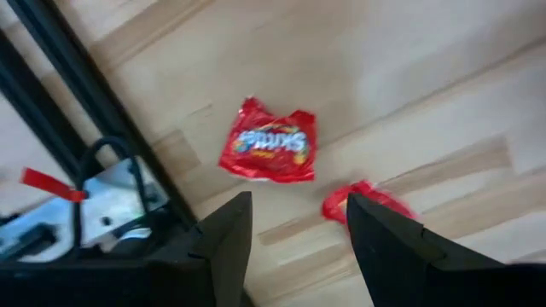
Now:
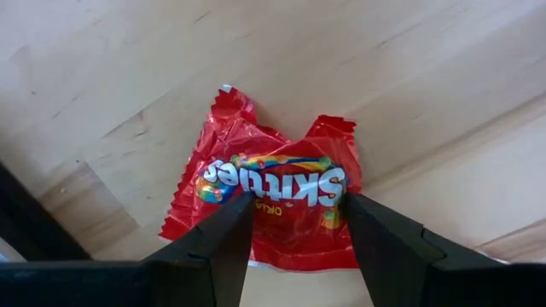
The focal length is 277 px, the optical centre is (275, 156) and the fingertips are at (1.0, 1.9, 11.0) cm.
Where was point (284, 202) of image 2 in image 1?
[275, 148]
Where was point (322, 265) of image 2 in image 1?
[293, 181]
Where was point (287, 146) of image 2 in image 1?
[278, 121]
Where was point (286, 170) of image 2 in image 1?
[276, 131]
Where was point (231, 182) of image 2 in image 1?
[251, 141]
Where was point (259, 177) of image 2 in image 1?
[264, 136]
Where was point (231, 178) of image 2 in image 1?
[251, 138]
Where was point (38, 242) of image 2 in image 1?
[150, 167]
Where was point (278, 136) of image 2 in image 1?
[275, 117]
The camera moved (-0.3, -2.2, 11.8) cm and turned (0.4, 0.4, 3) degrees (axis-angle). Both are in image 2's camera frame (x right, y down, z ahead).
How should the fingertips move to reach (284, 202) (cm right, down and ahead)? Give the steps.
Match in image 1: (275, 148)
Lens distortion: small
Without the rotation = (275, 148) rotated by (-0.4, -0.4, -3) degrees = (273, 150)
Parallax in y = 150 - 202 = -52 px
Pixels from centre = 150 - 156 = -6 px
Depth = (focal length × move down - pixels from centre × move ahead) / parallax = (277 × (-2.2) - (-6) × 11.8) / (-52) = (-609.4 - (-70.8)) / (-52) = -538.6 / (-52) = 10.4 cm
Right of the camera = (x - centre x) × depth / focal length = (284 - 275) × 10.4 / 277 = 0.3 cm
Down from the camera = (y - centre y) × depth / focal length = (202 - 156) × 10.4 / 277 = 1.7 cm
Offset = (right, down, depth) - fingertips = (0.3, 1.7, 10.4) - (1.0, 1.9, 11.0) = (-0.7, -0.2, -0.6) cm
Would closing now pinch that exact spot? yes
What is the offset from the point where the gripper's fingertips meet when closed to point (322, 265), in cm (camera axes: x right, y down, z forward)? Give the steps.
Match in image 1: (293, 181)
Lens distortion: small
Without the rotation = (293, 181) rotated by (-0.4, -0.4, -3) degrees = (292, 182)
Parallax in y = 182 - 265 = -83 px
Pixels from centre = 182 - 156 = 26 px
Depth = (focal length × move down - pixels from centre × move ahead) / parallax = (277 × (-2.2) - 26 × 11.8) / (-83) = (-609.4 - 306.8) / (-83) = -916.2 / (-83) = 11.0 cm
Right of the camera = (x - centre x) × depth / focal length = (322 - 275) × 11.0 / 277 = 1.9 cm
Down from the camera = (y - centre y) × depth / focal length = (265 - 156) × 11.0 / 277 = 4.3 cm
Offset = (right, down, depth) - fingertips = (1.9, 4.3, 11.0) - (1.0, 1.9, 11.0) = (0.9, 2.4, 0.0) cm
Would closing now pinch that exact spot? no
